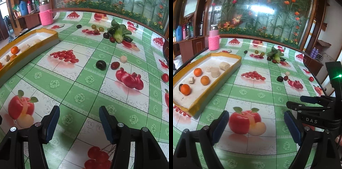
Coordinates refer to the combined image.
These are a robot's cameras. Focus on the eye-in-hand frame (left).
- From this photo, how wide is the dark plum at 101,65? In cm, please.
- 2.7 centimetres.
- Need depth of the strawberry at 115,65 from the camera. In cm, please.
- 21.3 centimetres.
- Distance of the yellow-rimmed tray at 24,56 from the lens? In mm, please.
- 210 millimetres.
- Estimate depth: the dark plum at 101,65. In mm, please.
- 207 millimetres.
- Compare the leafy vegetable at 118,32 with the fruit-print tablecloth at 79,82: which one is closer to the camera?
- The fruit-print tablecloth.
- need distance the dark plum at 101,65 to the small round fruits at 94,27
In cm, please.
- 28.1 centimetres.
